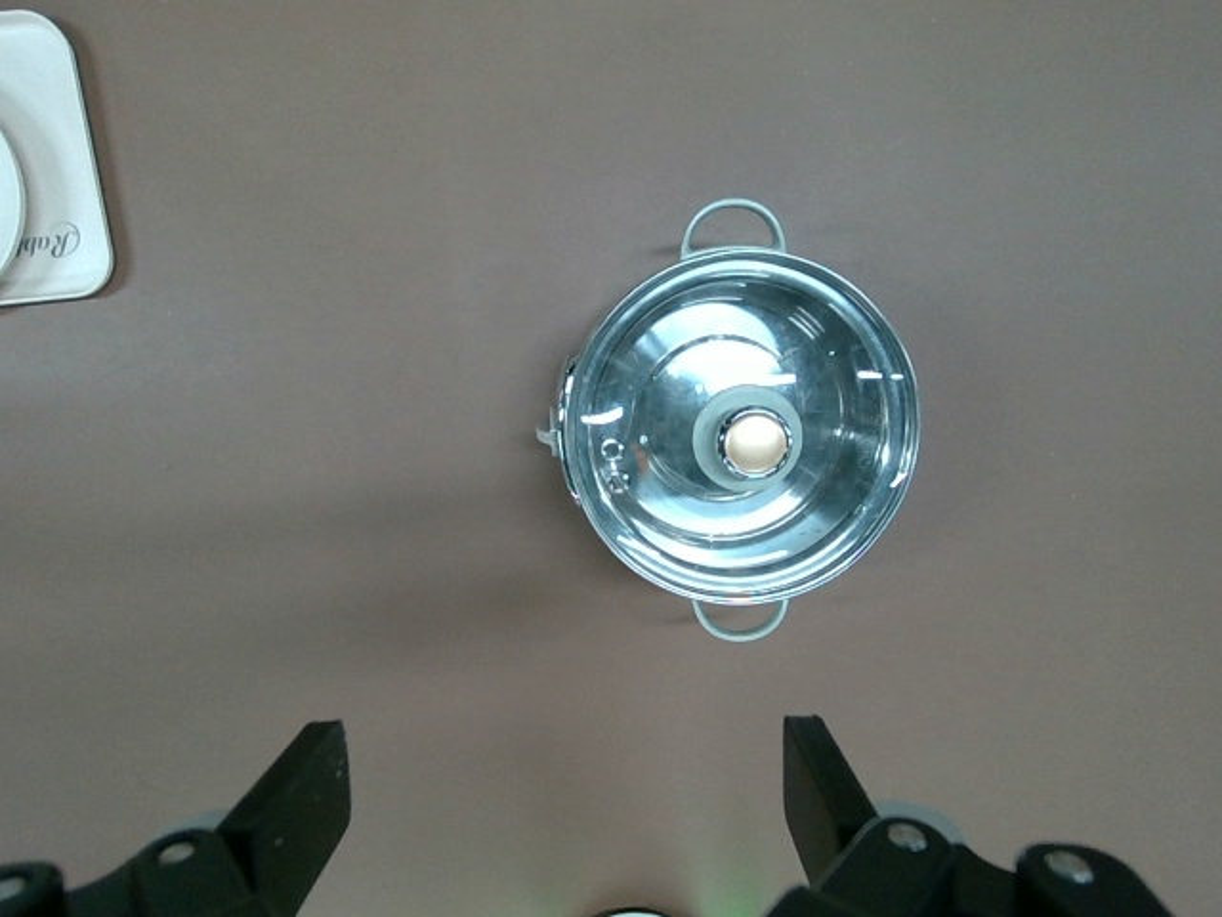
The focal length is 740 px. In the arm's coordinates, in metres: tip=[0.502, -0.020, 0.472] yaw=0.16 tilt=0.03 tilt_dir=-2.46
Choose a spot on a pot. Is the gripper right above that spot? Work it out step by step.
Pot: at (732, 434)
Spot straight below the gripper: (608, 478)
Offset right in the picture: about 0.077 m
Offset up in the picture: about 0.037 m
Picture right, in the arm's axes = (cos(yaw), sin(yaw)) = (cos(0.16), sin(0.16)) = (0.987, 0.159)
Picture up, in the arm's axes = (-sin(yaw), cos(yaw)) = (-0.159, 0.987)
Move = offset right * picture right + offset up * picture up = 0.077 * (0.987, 0.159) + 0.037 * (-0.159, 0.987) = (0.070, 0.049) m
Target = tip + move = (0.502, -0.020) + (0.070, 0.049) = (0.572, 0.029) m
Distance to move = sqrt(0.070^2 + 0.049^2) = 0.085 m
Lined up (within 0.02 m)? 0.085 >= 0.02, so no
